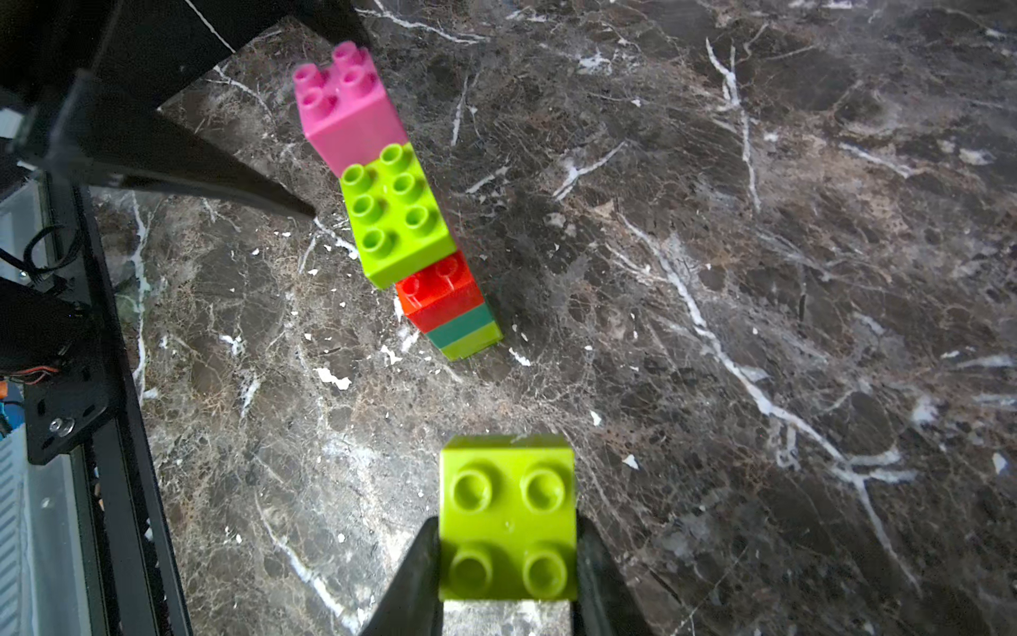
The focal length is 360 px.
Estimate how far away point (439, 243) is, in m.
0.122
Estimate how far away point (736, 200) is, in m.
0.242
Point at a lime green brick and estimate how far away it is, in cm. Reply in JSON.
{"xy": [506, 515], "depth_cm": 8.0}
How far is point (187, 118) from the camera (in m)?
0.421
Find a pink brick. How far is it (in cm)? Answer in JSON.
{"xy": [351, 122], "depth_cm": 12.6}
